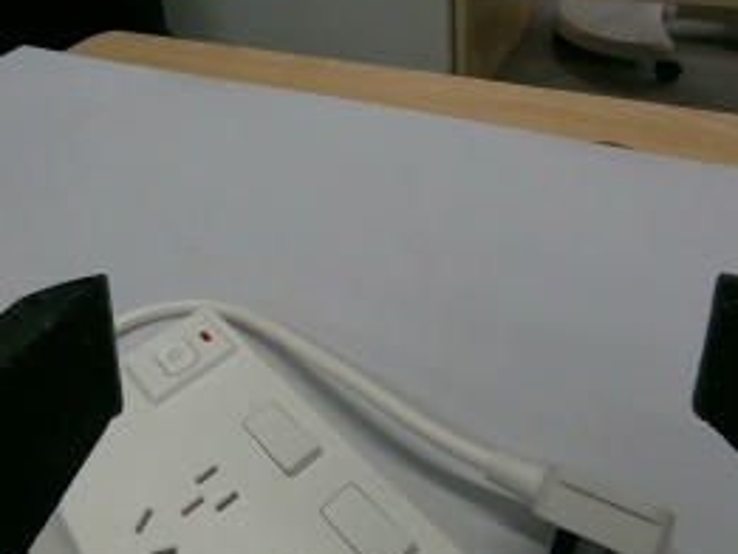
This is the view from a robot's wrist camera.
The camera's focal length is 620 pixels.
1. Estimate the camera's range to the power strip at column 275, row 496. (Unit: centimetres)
About 19.5 centimetres.
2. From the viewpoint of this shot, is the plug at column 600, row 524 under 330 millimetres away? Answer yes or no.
Yes
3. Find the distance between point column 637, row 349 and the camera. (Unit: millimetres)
It's 256 millimetres away.
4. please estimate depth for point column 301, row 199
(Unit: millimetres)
That's 354 millimetres.
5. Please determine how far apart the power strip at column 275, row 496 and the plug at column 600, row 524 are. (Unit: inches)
Somewhere around 3.8 inches.
